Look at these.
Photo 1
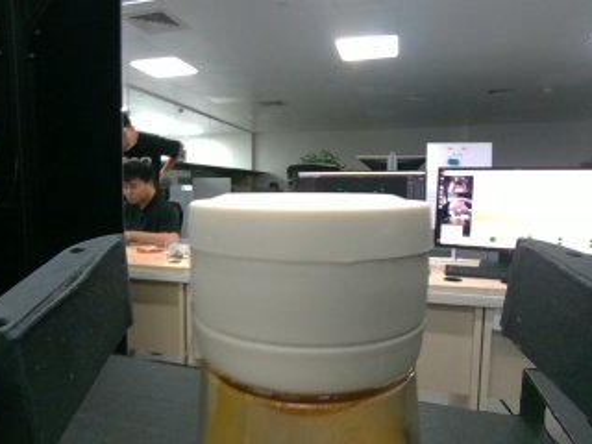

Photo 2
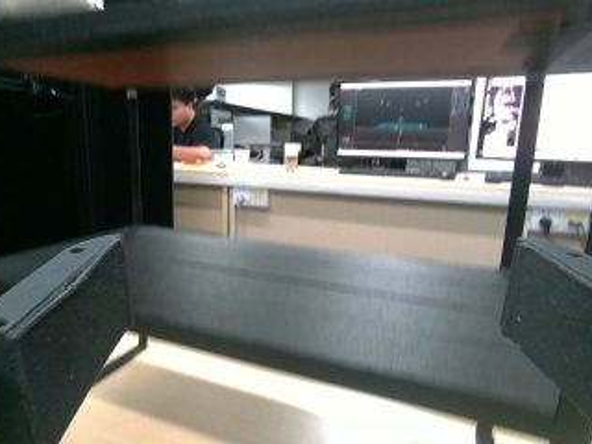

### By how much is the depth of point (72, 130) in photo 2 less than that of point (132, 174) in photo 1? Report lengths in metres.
0.83 m

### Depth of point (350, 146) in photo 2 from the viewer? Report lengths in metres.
about 1.89 m

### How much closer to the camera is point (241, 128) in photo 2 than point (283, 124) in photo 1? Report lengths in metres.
1.23 m

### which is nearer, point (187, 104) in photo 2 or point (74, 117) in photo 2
point (74, 117) in photo 2

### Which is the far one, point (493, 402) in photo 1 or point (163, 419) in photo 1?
point (493, 402) in photo 1

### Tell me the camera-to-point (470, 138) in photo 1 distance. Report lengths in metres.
about 6.07 m

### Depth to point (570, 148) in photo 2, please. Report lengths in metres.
about 1.59 m

